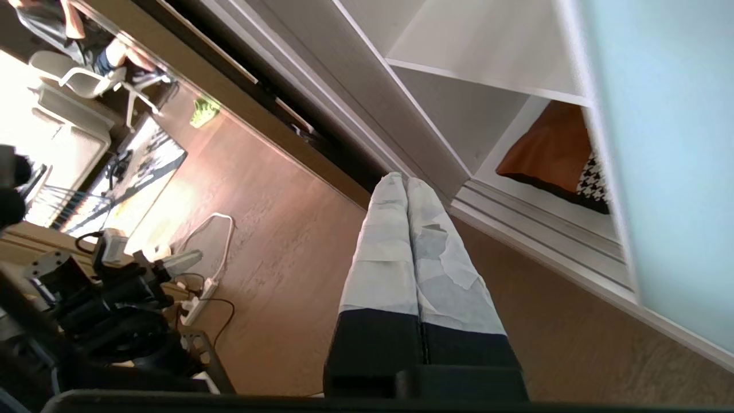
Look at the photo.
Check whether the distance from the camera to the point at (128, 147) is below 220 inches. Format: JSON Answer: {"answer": true}
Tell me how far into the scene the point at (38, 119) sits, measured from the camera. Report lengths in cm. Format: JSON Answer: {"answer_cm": 307.0}
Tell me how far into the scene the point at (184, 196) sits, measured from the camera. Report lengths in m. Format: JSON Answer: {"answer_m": 2.225}
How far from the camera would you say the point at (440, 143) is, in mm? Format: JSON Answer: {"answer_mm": 908}
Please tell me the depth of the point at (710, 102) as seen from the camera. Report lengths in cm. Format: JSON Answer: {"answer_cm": 22.4}
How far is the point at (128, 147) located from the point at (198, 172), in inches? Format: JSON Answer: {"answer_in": 66.9}
